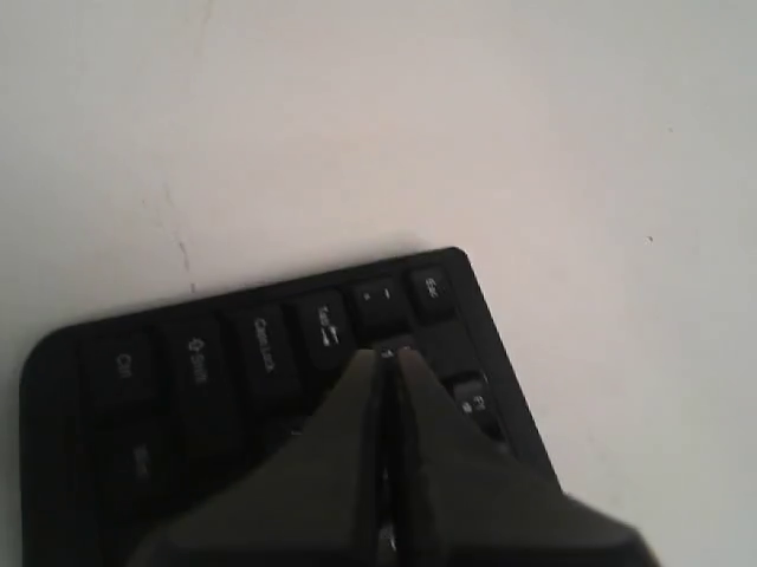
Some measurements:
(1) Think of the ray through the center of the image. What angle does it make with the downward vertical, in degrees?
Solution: 28
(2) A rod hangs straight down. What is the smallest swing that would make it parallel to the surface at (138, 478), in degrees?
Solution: 84
